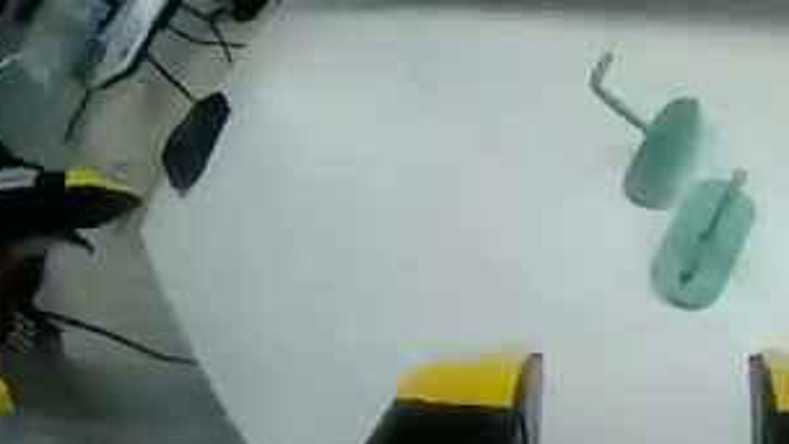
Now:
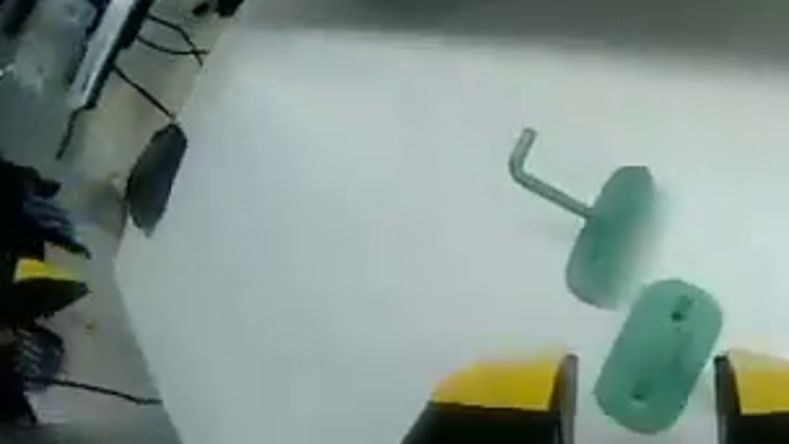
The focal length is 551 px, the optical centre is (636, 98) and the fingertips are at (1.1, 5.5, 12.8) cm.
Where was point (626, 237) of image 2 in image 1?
[679, 151]
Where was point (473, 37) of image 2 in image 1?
[530, 10]
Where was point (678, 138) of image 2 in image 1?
[725, 89]
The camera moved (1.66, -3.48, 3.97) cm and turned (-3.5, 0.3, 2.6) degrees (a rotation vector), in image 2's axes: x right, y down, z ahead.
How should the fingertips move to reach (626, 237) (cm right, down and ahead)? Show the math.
Match in image 1: (679, 151)
Lens distortion: small
With the camera's turn undone = (679, 151) rotated by (3.5, -0.3, -2.6) degrees = (678, 115)
Disparity in y = 115 − 237 = -122 px
Pixels from centre = 115 − 98 = 17 px
Depth = (focal length × move down − pixels from centre × move ahead) ÷ disparity = (551 × (-3.48) − 17 × 3.97) ÷ (-122) = (-1917.48 − 67.49) ÷ (-122) = -1984.97 ÷ (-122) = 16.3 cm
Right of the camera = (x − centre x) × depth ÷ focal length = (626 − 636) × 16.3 ÷ 551 = -0.3 cm
Down from the camera = (y − centre y) × depth ÷ focal length = (237 − 98) × 16.3 ÷ 551 = 4.1 cm
Offset = (right, down, depth) − fingertips = (-0.3, 4.1, 16.3) − (1.1, 5.5, 12.8) = (-1.4, -1.4, 3.5) cm
Would closing now pinch that exact spot? no
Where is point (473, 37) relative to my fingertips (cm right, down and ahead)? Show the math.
Match in image 1: (530, 10)
Lens distortion: small
With the camera's turn undone = (530, 10) rotated by (3.5, -0.3, -2.6) degrees = (521, -20)
Disparity in y = -20 − 37 = -57 px
Pixels from centre = -20 − 98 = -118 px
Depth = (focal length × move down − pixels from centre × move ahead) ÷ disparity = (551 × (-3.48) − (-118) × 3.97) ÷ (-57) = (-1917.48 − (-468.46)) ÷ (-57) = -1449.02 ÷ (-57) = 25.4 cm
Right of the camera ≈ -7.8 cm
Down from the camera ≈ -2.9 cm
Offset = (right, down, depth) − fingertips = (-7.8, -2.9, 25.4) − (1.1, 5.5, 12.8) = (-8.9, -8.4, 12.6) cm
Would closing now pinch that exact spot? no
